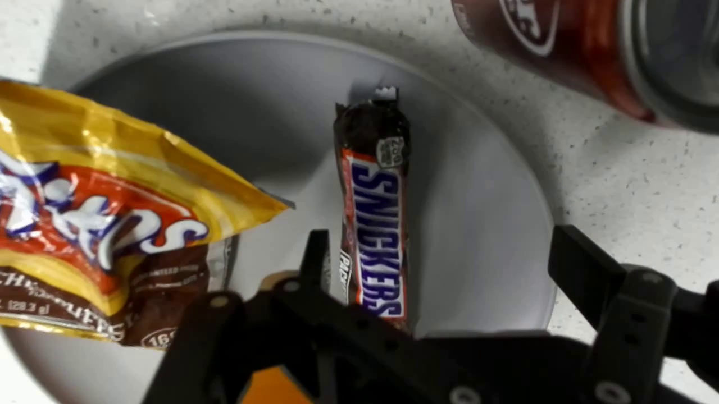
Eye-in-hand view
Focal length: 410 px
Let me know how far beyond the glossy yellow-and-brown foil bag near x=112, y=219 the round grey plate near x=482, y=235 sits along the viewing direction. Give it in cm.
around 7.0 cm

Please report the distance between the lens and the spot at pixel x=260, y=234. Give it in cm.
around 19.2 cm

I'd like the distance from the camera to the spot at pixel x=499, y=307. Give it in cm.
around 21.9 cm

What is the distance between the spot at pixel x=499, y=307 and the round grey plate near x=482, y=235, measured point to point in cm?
around 4.7 cm

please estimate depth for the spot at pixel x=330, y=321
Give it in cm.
around 9.4 cm

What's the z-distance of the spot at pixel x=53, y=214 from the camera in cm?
around 13.7 cm

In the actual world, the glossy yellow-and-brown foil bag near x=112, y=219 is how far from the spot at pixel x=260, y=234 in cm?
around 7.1 cm

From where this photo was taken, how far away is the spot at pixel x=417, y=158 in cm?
around 18.0 cm

